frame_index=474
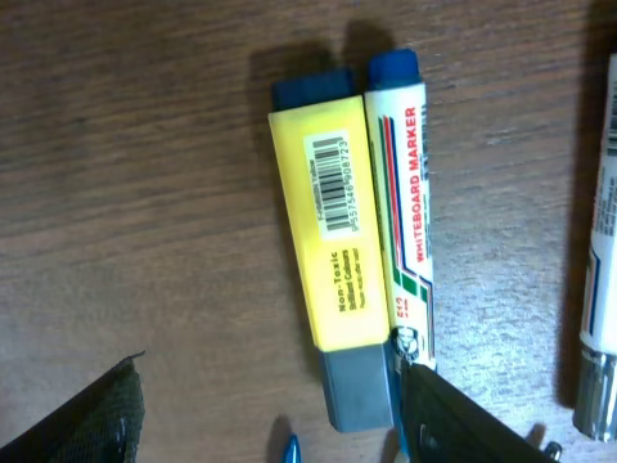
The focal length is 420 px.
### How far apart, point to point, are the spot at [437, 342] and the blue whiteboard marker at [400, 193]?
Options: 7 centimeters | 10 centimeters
7 centimeters

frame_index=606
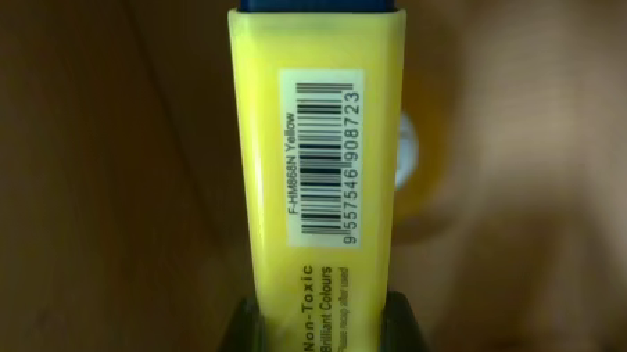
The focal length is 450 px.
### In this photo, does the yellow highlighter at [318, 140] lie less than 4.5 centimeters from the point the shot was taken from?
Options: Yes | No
No

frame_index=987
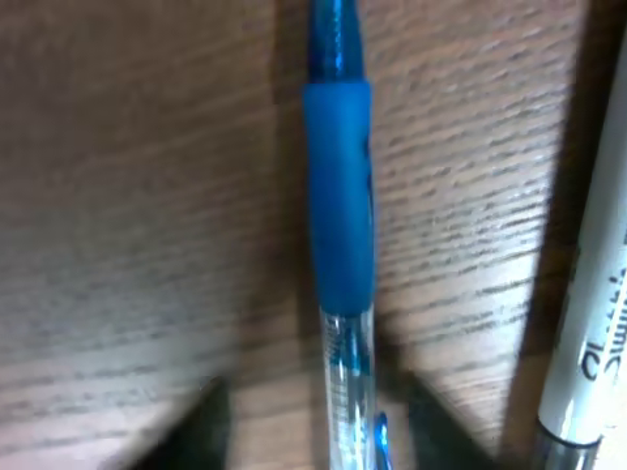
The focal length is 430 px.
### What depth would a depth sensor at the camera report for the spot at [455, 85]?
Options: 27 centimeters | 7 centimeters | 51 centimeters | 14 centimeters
7 centimeters

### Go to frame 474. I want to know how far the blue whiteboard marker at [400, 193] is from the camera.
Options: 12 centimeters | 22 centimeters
12 centimeters

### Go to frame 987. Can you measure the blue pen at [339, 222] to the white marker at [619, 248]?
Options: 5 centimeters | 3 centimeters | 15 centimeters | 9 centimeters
5 centimeters

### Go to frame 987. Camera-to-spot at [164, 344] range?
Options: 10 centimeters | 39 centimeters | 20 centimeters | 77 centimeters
10 centimeters

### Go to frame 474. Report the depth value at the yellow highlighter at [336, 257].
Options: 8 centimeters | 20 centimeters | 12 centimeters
12 centimeters

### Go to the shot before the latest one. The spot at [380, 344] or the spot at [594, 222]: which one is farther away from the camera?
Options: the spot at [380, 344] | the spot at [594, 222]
the spot at [594, 222]

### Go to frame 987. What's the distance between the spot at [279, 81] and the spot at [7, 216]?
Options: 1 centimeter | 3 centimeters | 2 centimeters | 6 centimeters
6 centimeters

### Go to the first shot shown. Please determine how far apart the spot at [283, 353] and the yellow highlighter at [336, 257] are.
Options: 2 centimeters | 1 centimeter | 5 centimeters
5 centimeters

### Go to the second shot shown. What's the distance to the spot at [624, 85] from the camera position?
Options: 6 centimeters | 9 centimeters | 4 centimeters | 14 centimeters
14 centimeters

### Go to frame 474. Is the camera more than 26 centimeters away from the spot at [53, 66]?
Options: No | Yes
No

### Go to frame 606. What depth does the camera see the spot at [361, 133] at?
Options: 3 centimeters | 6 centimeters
6 centimeters

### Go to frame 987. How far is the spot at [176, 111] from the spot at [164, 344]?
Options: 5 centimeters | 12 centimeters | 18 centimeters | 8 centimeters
5 centimeters

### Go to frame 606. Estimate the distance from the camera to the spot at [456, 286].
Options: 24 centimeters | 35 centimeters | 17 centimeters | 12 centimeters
17 centimeters

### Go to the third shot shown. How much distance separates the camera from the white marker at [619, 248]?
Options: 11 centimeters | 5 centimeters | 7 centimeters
7 centimeters

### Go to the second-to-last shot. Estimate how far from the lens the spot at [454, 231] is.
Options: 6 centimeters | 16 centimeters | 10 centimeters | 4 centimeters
16 centimeters

